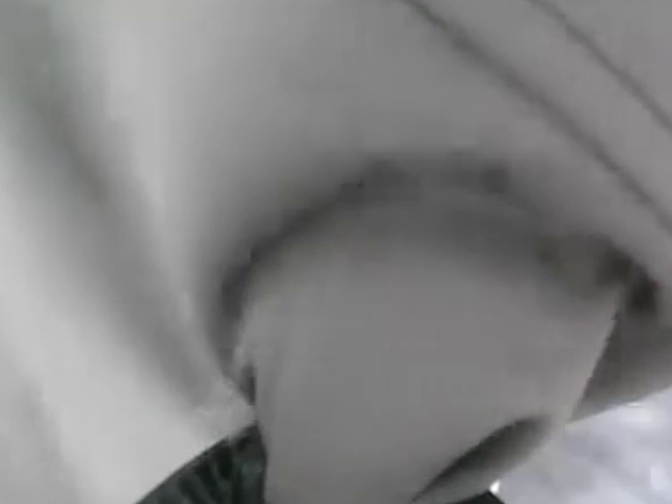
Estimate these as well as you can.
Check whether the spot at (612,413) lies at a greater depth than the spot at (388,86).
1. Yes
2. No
1.
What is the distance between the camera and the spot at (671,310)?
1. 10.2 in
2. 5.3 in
2.
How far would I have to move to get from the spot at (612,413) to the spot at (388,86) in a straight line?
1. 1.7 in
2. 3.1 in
2.
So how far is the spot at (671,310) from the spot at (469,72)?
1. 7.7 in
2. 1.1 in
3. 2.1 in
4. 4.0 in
3.
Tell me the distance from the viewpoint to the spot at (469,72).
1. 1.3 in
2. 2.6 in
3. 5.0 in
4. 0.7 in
3.
